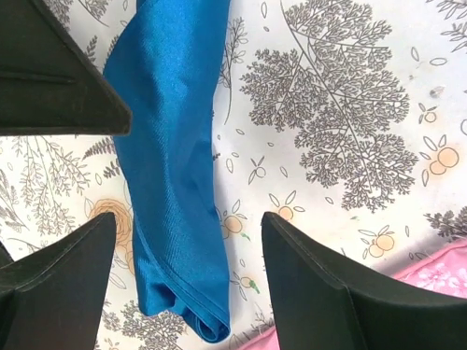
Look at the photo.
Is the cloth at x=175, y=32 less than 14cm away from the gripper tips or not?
Yes.

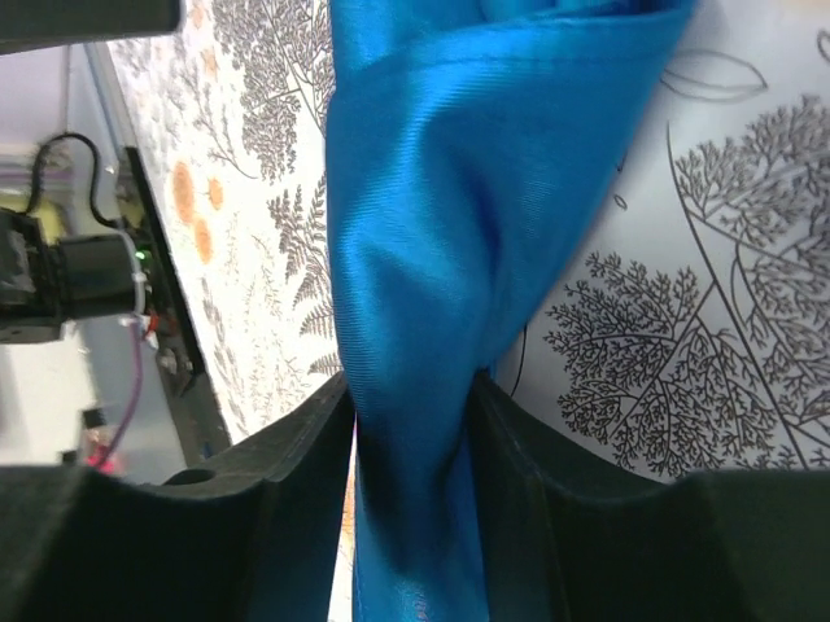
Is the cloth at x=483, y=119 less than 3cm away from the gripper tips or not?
No.

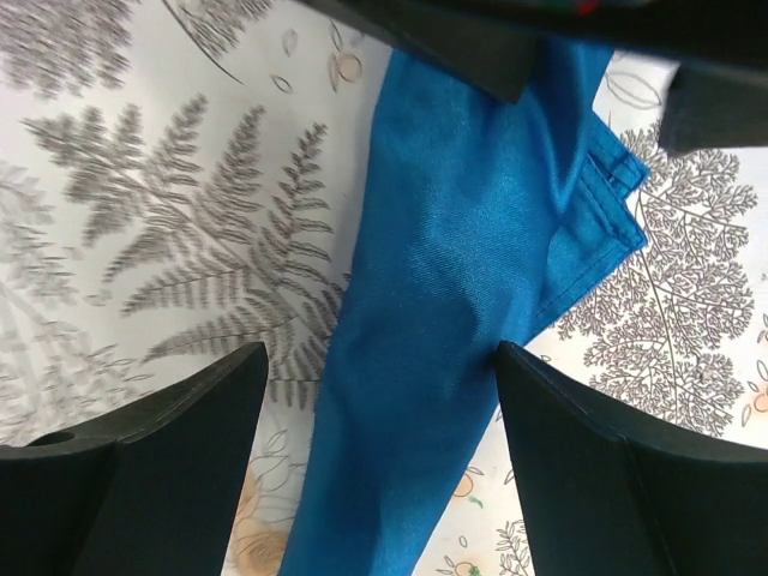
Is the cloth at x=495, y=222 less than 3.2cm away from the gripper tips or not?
No.

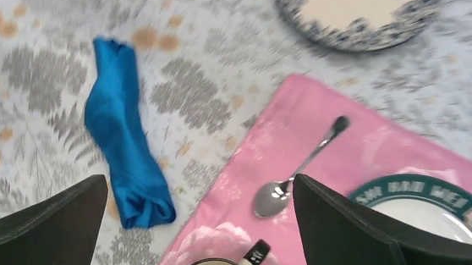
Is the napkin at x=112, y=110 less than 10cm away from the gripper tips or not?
No.

